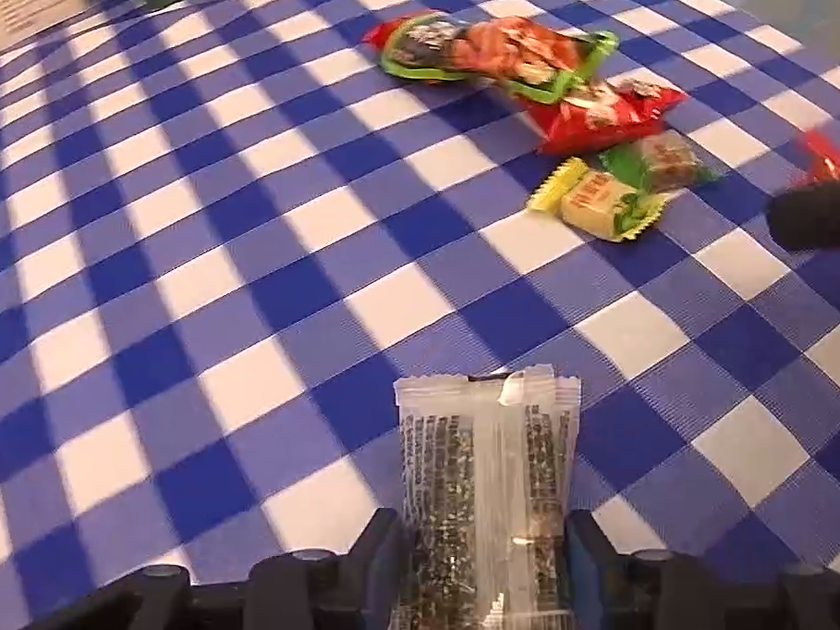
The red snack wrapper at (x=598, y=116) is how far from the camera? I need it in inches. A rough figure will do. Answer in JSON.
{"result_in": 10}
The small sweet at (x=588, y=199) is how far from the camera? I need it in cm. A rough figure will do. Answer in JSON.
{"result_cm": 25}
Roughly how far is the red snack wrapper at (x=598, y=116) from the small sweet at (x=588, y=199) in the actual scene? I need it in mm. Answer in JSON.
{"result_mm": 42}
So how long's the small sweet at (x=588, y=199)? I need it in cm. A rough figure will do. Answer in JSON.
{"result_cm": 4}
